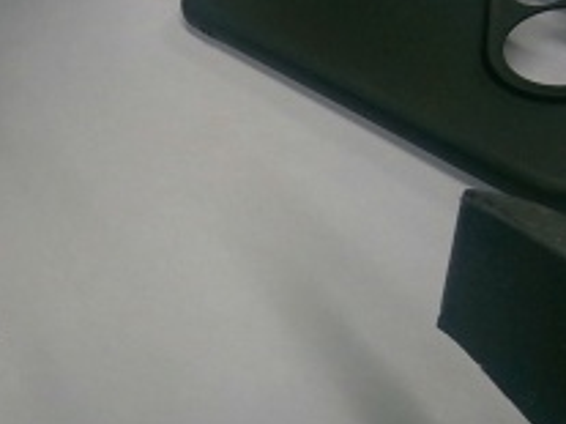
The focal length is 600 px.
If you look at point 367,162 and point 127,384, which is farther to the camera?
point 367,162

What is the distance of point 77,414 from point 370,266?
0.307ft

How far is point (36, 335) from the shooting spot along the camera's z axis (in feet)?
0.589

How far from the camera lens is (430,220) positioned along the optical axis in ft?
0.572

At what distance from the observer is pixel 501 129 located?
0.173 m

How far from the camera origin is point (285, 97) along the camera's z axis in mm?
209

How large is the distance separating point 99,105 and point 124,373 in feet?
0.363

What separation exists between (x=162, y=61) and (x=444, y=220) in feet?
0.407

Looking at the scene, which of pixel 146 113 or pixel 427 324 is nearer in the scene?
pixel 427 324

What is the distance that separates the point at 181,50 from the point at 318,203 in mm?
92

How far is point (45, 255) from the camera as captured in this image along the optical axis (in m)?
0.195

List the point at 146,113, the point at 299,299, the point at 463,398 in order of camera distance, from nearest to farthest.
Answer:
1. the point at 463,398
2. the point at 299,299
3. the point at 146,113

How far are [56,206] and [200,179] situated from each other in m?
0.055

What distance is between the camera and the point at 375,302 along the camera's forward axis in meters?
0.165

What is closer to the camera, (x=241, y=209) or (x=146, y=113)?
(x=241, y=209)

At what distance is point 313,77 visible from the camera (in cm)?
20.1

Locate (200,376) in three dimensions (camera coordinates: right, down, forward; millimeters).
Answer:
(-23, 46, 163)

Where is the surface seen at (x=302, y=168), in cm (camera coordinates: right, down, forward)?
(0.5, -1.4, 19.2)

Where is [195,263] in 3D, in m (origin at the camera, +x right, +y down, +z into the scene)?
(-0.027, 0.016, 0.182)

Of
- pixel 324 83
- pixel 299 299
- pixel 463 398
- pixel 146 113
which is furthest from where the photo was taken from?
pixel 146 113

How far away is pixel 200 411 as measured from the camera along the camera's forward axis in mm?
158

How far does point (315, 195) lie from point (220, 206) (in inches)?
1.19

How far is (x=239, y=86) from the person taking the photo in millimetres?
216
